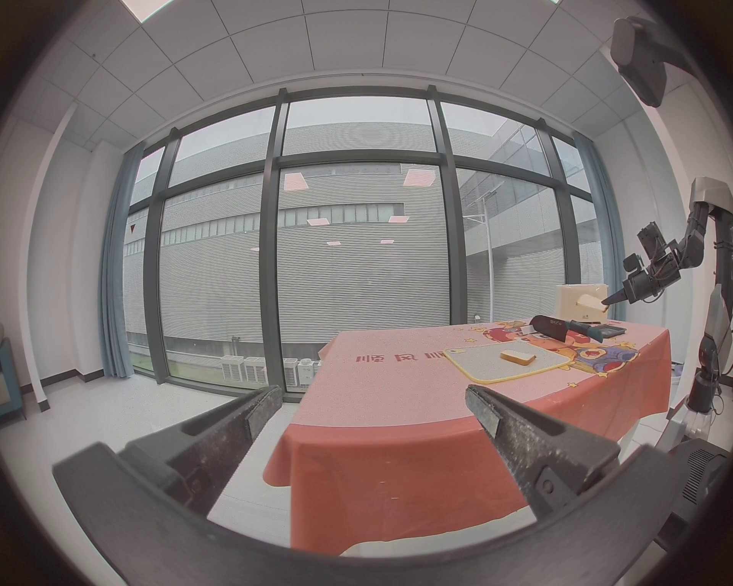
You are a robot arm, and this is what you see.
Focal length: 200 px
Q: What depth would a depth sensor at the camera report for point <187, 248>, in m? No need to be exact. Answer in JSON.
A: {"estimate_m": 1.5}
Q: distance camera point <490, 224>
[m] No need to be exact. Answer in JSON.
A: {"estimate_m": 1.5}
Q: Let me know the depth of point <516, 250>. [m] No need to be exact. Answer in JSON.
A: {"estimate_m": 1.5}
